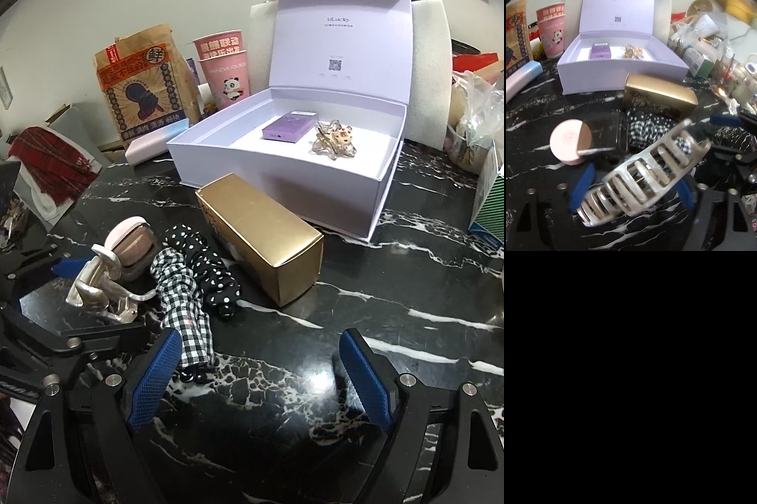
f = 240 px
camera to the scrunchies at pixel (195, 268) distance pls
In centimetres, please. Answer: 16.1 cm
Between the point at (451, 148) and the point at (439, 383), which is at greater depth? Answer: The point at (451, 148)
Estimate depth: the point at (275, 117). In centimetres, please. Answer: 36.7 cm
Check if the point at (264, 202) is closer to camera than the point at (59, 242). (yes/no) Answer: Yes
